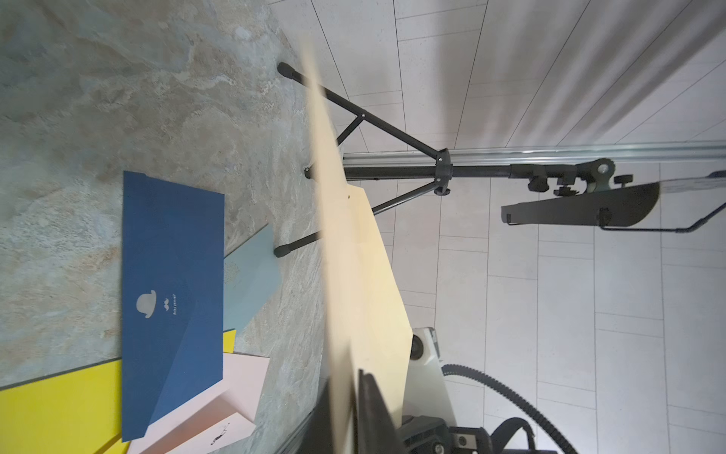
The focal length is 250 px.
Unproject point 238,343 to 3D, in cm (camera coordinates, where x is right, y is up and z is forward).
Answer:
(-16.5, -14.1, 36.6)

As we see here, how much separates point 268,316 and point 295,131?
0.321m

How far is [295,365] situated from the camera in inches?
21.49

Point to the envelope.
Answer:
[369,275]

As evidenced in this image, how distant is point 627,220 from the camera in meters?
0.242

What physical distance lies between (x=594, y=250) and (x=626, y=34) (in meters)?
0.451

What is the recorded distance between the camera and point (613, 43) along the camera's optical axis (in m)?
0.389

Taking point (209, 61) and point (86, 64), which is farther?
point (209, 61)

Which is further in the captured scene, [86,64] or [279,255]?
[279,255]

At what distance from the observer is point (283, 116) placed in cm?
44.3

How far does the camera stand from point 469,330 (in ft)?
2.222

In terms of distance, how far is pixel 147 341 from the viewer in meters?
0.239

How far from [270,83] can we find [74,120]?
27.0cm

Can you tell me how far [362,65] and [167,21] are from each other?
0.330 metres

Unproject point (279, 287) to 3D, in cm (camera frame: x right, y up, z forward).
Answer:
(-13.4, -8.3, 46.3)

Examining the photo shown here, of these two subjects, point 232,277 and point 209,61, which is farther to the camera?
point 232,277

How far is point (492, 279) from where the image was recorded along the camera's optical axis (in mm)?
680

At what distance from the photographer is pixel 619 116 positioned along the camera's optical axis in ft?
1.735
